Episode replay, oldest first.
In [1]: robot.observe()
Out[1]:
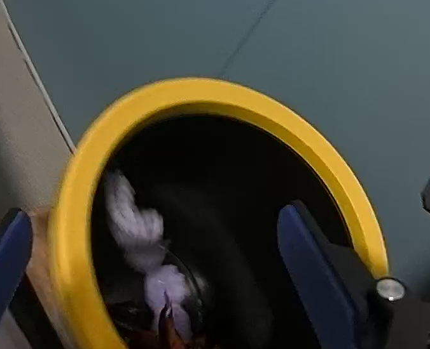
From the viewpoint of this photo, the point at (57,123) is 32.9 inches away.
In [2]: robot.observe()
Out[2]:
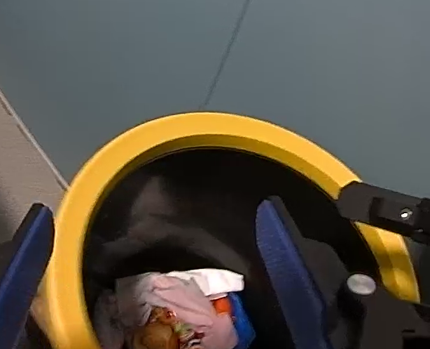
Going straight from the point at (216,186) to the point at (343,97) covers 5.6 inches.
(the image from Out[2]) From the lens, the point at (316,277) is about 3.5 inches away.
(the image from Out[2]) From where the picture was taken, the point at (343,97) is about 13.4 inches away.
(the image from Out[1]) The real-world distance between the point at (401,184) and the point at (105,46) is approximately 19.9 inches.
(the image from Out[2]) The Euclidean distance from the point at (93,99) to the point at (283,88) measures 14.2 inches.
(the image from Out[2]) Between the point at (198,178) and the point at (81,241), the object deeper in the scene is the point at (198,178).
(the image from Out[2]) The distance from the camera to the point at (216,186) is 13.6 inches.
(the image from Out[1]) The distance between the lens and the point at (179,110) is 11.6 inches.
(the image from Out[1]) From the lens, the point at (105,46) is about 24.2 inches away.
